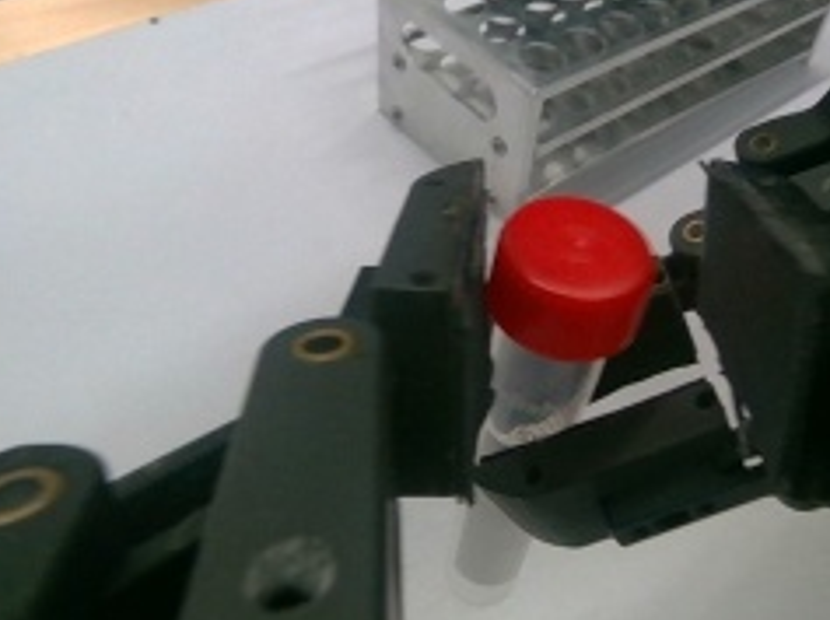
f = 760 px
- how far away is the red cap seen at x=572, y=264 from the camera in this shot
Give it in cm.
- That's 9.6 centimetres.
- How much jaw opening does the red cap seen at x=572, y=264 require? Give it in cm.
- It measures about 2.0 centimetres.
